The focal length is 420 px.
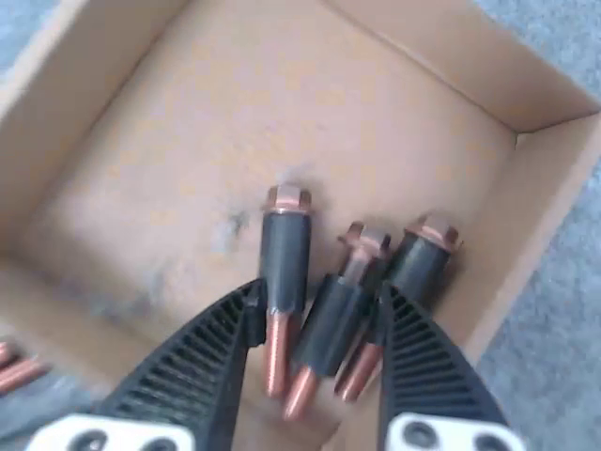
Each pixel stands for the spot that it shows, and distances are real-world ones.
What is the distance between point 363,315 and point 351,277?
1.6 centimetres

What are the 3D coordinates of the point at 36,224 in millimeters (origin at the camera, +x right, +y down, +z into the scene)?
(-100, -1, 155)

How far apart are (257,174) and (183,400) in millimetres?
100

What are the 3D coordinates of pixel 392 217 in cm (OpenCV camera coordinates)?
(3.3, -0.3, 16.9)

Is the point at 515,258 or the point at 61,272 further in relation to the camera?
the point at 61,272

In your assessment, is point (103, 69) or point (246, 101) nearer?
point (103, 69)

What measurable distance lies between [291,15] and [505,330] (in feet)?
0.502

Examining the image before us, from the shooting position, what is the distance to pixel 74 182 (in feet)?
0.518

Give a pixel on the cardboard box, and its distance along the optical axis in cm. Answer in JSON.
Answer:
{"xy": [441, 56], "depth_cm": 16.2}

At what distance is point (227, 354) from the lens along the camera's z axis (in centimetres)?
9.6

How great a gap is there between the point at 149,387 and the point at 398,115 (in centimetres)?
13.5

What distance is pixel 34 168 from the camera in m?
0.139

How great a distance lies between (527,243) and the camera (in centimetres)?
13.2

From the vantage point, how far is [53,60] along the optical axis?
12.2 centimetres

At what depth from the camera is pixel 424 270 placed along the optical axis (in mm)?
152

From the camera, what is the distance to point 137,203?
16.0cm

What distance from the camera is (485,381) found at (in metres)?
0.168
